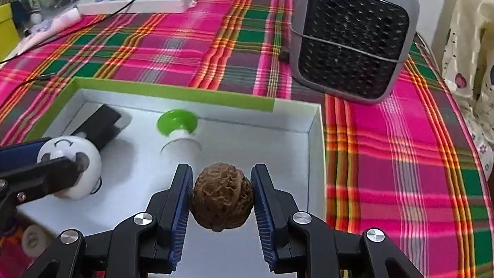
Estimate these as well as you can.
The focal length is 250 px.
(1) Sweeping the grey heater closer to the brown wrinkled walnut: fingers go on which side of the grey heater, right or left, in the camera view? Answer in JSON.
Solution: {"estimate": "right"}
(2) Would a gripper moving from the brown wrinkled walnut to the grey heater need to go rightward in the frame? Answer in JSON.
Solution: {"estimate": "yes"}
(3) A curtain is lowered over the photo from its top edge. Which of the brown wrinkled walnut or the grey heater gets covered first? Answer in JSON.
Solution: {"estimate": "the grey heater"}
